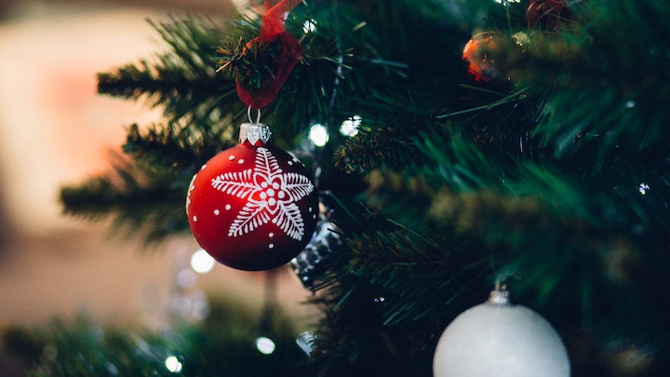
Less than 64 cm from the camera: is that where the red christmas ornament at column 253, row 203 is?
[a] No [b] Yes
b
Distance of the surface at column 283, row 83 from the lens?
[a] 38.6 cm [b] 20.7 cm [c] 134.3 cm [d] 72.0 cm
a
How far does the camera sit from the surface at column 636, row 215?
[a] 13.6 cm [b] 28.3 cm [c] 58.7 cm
b
